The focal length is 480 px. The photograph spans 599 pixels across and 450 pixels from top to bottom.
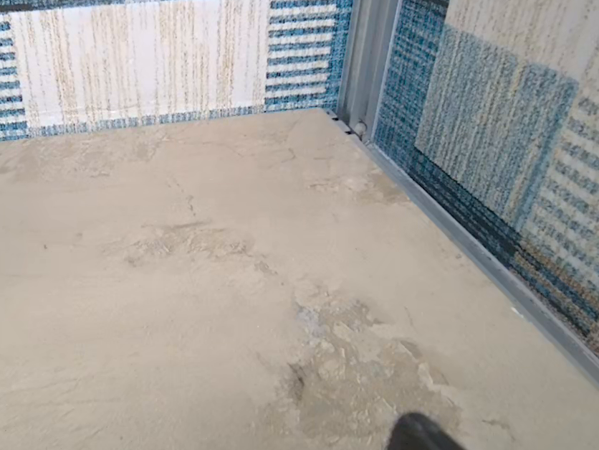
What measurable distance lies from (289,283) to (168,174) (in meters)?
0.144

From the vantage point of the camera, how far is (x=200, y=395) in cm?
24.8

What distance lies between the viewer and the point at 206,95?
501 mm

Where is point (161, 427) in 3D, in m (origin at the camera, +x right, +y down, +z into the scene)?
(-0.066, 0.090, 0.231)

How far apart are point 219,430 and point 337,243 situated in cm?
15.5

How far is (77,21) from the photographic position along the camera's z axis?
1.342 feet

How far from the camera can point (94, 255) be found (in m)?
0.307

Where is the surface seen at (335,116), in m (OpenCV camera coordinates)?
(0.035, -0.112, 0.556)

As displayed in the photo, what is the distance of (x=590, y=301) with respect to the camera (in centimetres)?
37.8

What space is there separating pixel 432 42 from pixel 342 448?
0.344m

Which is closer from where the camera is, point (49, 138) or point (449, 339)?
point (449, 339)

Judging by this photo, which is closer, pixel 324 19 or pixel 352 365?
pixel 352 365

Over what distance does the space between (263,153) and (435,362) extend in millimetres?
217

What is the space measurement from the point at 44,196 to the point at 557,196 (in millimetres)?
363

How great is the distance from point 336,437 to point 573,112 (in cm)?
24.7

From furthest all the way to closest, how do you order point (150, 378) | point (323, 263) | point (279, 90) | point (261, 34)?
point (279, 90) > point (261, 34) > point (323, 263) > point (150, 378)

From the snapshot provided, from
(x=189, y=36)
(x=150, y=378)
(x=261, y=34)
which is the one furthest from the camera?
(x=261, y=34)

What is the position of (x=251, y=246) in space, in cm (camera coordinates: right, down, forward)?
(-3.5, 1.3, 34.0)

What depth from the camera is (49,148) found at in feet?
1.314

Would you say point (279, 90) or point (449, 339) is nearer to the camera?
point (449, 339)

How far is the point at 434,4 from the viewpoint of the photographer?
0.454m

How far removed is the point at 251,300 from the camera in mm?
302

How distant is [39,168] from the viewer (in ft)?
1.229
